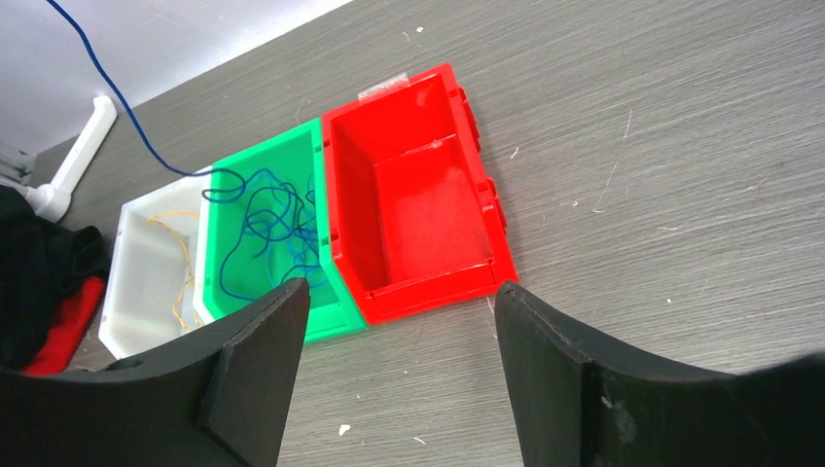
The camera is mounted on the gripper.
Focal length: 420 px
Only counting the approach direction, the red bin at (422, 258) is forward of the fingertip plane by 139 mm.
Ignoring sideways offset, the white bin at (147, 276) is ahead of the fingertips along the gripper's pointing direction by 162 mm.
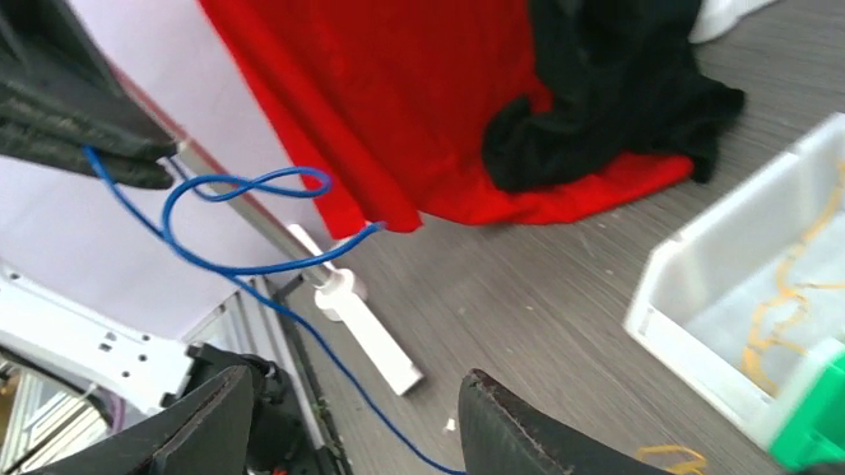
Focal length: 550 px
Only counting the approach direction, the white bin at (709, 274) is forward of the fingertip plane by 182 mm.
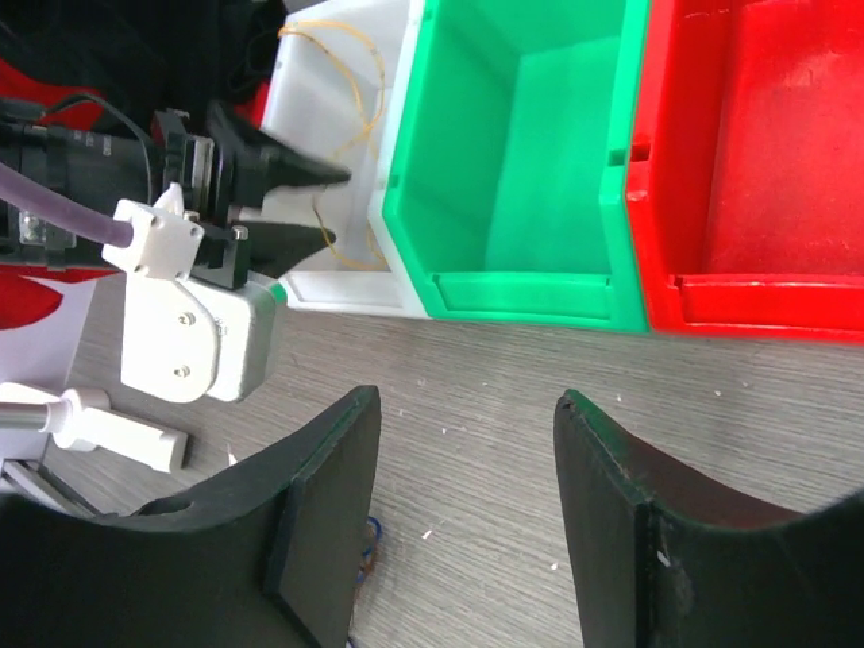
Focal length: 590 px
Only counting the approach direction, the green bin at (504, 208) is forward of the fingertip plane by 188 mm.
